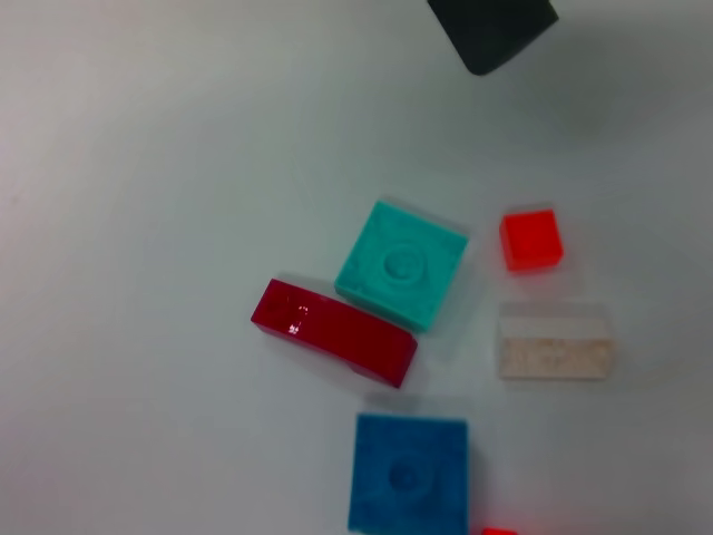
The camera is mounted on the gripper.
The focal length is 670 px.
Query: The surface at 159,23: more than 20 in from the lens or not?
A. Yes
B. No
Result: B
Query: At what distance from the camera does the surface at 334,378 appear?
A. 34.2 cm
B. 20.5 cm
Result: B
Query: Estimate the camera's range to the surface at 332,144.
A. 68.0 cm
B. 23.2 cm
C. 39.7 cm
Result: B
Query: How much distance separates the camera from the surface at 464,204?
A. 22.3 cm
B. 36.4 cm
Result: A
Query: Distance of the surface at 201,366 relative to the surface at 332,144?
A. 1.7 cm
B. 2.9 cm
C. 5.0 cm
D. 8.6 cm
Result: D
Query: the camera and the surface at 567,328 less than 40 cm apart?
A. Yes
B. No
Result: A
